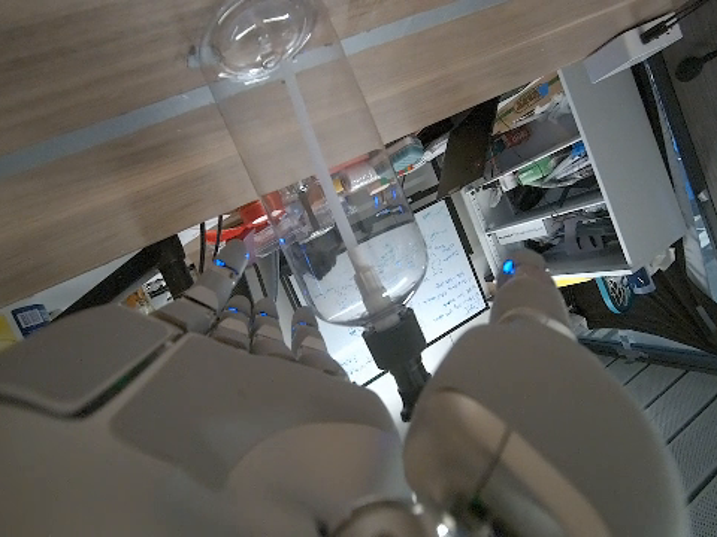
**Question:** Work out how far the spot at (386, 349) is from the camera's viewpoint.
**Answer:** I'd estimate 0.6 feet.

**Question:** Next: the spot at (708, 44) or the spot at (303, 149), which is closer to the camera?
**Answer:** The closer one is the spot at (303, 149).

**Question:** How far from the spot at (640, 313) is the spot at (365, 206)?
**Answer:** Straight line: 8.0 feet.

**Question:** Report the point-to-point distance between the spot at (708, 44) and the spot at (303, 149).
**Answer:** I'd say 6.8 feet.

